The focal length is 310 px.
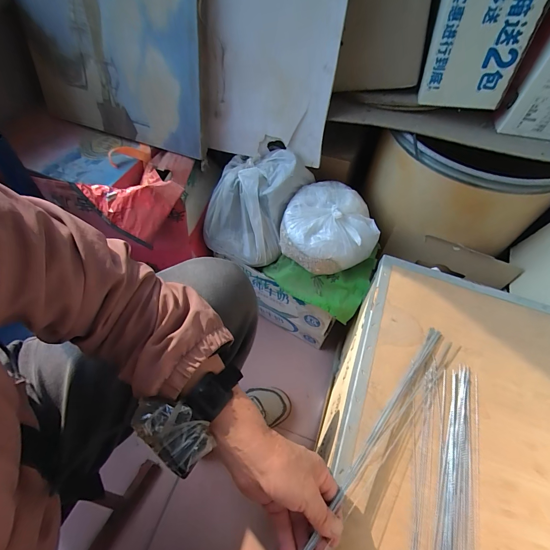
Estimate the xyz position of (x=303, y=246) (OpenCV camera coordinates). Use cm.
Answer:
(5.7, -5.7, 62.1)

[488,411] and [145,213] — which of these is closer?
[488,411]

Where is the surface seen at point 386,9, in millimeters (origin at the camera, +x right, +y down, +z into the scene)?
(195, -464, 540)

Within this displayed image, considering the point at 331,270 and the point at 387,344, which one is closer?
the point at 387,344

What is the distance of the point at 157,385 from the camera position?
29.8cm

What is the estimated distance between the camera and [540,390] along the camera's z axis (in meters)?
0.44

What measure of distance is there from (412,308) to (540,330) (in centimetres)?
19.7

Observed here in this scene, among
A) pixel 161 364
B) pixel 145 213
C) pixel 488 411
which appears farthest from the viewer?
pixel 145 213

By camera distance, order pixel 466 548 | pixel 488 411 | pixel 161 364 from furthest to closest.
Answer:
pixel 488 411 → pixel 466 548 → pixel 161 364

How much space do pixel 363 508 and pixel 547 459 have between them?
250mm

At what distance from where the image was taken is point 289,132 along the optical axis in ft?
2.07

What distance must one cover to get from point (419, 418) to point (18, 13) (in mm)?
1026

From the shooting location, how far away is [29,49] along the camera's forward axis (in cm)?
65.7

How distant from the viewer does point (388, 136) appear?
0.62m

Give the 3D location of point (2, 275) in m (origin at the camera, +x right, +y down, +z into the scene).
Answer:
(-0.181, 0.000, 0.205)

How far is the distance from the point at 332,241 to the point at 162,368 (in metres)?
0.42

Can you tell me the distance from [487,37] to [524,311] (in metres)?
0.45

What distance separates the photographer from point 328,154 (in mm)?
706

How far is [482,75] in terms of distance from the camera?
0.53 meters

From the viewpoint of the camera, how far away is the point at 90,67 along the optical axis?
64.5cm

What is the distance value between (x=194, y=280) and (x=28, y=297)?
0.579 ft

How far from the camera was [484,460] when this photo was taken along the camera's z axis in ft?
1.30

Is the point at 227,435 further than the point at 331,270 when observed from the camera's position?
No
